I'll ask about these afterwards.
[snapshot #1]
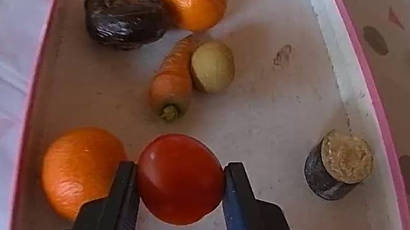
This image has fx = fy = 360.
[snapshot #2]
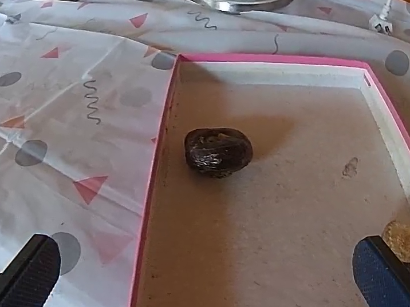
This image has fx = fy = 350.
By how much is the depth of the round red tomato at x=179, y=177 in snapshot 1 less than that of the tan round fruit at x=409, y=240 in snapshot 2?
3.1in.
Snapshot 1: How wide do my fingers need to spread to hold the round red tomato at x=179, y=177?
1.0in.
